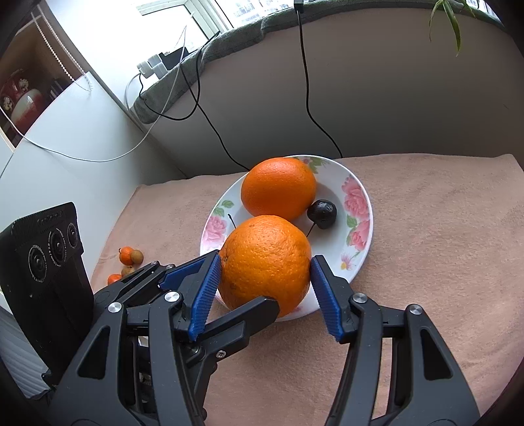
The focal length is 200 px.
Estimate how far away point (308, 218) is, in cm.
20.5
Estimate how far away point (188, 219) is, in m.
0.31
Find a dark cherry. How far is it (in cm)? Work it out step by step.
Position in the image: (323, 210)
Edge pixels: (314, 223), (333, 203)
Span in pixels = √((333 - 314)² + (223 - 203)²) = 28 px
Actual span ≈ 2.5 cm
Distance from the camera = focal length × actual span / span in pixels = 200 × 2.5 / 28 = 17.9 cm
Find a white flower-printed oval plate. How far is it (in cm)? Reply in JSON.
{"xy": [344, 244], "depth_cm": 15.7}
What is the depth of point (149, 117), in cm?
43.8
